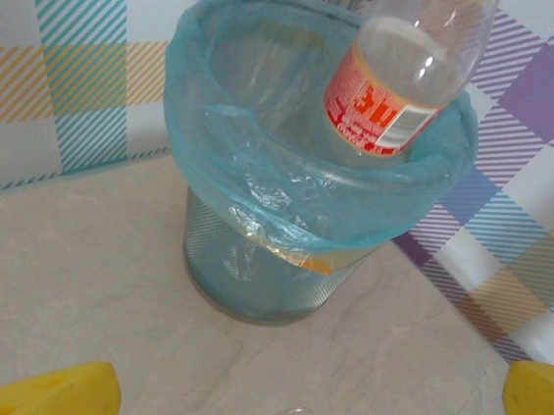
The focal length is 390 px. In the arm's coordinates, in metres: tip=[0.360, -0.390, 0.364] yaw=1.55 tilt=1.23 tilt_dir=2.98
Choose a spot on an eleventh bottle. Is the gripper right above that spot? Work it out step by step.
Eleventh bottle: at (392, 88)
Spot straight below the gripper: below the image
Offset right in the image ≈ 0.038 m
Offset up in the image ≈ 0.145 m
Image right, in the arm's axes = (cos(yaw), sin(yaw)) = (cos(1.55), sin(1.55)) = (0.021, 1.000)
Image up, in the arm's axes = (-sin(yaw), cos(yaw)) = (-1.000, 0.021)
Move = offset right * image right + offset up * image up = 0.038 * (0.021, 1.000) + 0.145 * (-1.000, 0.021) = (-0.144, 0.041) m
Goal = tip + move = (0.360, -0.390) + (-0.144, 0.041) = (0.216, -0.349) m
Length of the move = sqrt((-0.144)^2 + 0.041^2) = 0.150 m
Lined up (within 0.02 m)? 0.150 >= 0.02, so no
